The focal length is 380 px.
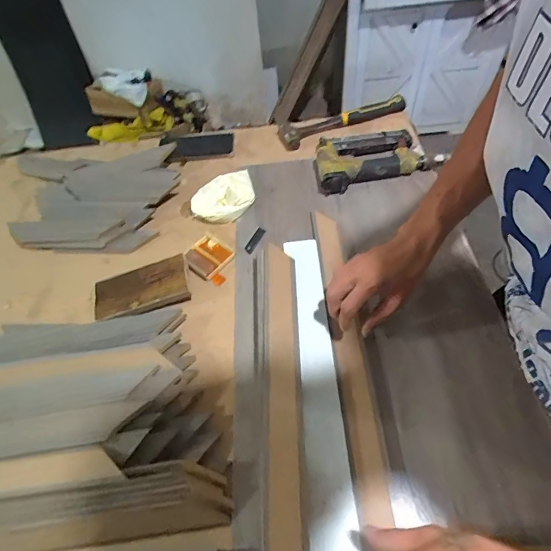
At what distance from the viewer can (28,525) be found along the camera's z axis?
39.6 centimetres

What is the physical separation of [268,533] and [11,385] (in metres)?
0.369

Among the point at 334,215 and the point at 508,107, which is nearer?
the point at 508,107

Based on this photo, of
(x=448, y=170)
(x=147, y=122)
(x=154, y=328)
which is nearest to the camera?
(x=448, y=170)

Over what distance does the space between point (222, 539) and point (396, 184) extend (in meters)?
0.599

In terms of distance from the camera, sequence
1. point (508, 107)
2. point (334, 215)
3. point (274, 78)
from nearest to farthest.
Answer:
point (508, 107) → point (334, 215) → point (274, 78)

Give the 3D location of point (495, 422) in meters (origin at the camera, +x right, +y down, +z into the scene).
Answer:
(0.262, 0.175, 0.447)

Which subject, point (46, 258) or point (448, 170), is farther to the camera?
point (46, 258)

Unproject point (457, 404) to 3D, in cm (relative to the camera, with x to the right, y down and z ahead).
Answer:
(22.4, 15.9, 46.3)

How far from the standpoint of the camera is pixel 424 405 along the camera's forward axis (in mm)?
462

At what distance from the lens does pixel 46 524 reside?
15.57 inches

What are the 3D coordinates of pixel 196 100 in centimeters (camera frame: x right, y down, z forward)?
(-45.3, -99.7, 214.5)

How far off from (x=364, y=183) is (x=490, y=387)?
39.3 centimetres

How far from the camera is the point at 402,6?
62.56 inches

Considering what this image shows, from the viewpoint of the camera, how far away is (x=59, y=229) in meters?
0.688

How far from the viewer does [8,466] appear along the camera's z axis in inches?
16.27

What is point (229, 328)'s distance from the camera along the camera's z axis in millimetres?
572

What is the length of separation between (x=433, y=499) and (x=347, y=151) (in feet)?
1.905

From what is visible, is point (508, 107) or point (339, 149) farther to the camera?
point (339, 149)

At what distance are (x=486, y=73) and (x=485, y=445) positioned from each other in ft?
6.673

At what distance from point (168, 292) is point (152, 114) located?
5.620 feet

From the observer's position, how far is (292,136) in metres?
0.779

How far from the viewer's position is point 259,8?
1.954 metres
